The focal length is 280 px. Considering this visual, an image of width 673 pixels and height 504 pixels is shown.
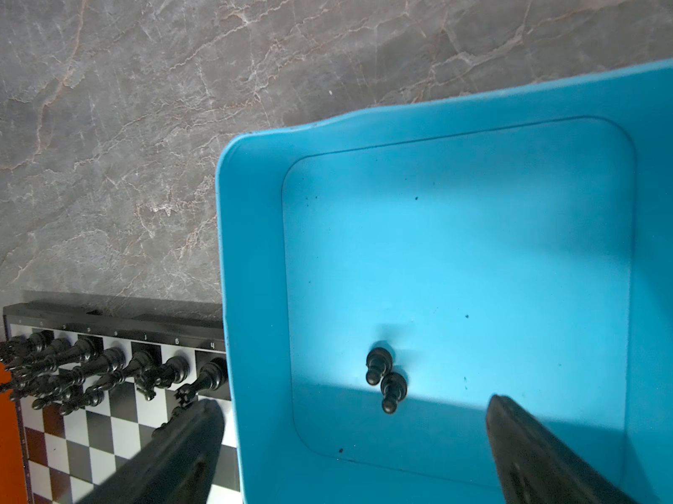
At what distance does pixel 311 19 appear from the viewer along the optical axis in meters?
0.172

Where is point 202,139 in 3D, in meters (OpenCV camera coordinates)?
(-0.095, -0.076, 0.209)

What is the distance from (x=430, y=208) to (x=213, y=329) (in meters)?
0.165

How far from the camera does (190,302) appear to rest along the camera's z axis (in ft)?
0.745

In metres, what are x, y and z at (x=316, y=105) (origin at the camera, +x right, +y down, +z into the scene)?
(-0.012, -0.085, 0.176)

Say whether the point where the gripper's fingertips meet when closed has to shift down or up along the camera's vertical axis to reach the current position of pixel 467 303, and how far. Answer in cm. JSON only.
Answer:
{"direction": "up", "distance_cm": 2.3}

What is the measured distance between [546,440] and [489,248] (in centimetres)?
9.4

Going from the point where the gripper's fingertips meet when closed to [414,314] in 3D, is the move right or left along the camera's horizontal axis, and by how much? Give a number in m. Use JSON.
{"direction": "right", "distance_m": 0.040}

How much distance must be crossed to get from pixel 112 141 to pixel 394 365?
0.889ft

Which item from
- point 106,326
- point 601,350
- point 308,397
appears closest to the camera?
point 601,350

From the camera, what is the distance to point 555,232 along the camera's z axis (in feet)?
0.436

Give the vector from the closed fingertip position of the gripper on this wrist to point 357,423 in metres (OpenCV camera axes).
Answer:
(0.009, 0.052, 0.085)

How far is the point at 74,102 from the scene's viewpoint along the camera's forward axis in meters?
0.252

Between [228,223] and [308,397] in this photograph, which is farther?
[308,397]

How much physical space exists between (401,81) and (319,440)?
215 millimetres

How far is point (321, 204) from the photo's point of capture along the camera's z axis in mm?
177

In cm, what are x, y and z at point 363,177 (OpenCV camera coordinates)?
(1.6, -4.1, 16.6)

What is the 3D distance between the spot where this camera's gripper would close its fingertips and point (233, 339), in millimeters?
72

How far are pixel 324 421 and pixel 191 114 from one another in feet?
0.725

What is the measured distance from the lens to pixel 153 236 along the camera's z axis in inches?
9.23

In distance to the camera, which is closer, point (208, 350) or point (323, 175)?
point (323, 175)

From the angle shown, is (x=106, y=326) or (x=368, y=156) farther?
(x=106, y=326)

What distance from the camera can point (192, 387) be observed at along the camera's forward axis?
0.594ft

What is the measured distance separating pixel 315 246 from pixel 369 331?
2.36 inches

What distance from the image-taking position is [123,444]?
244mm

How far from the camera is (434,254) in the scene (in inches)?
6.10

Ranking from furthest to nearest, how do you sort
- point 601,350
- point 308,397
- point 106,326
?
point 106,326 > point 308,397 > point 601,350
